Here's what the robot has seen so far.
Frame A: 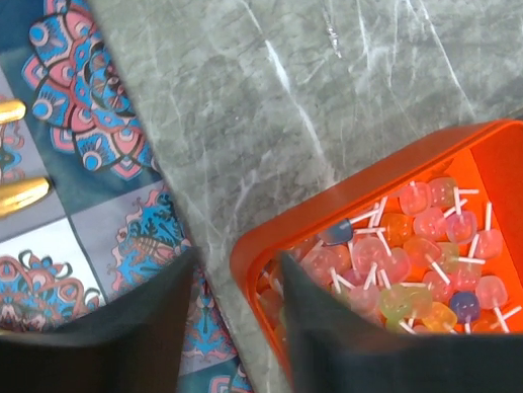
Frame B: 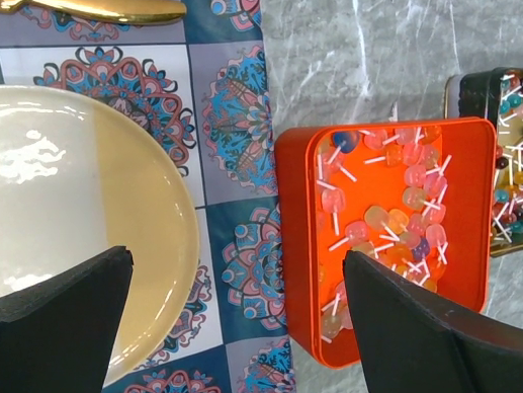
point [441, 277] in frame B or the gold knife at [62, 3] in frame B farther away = point [441, 277] in frame B
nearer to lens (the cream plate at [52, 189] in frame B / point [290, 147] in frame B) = cream plate at [52, 189] in frame B
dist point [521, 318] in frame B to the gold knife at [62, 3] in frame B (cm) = 57.6
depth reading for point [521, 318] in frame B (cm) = 49.0
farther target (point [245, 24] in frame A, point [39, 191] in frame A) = point [245, 24] in frame A
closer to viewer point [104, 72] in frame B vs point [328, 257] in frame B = point [104, 72] in frame B
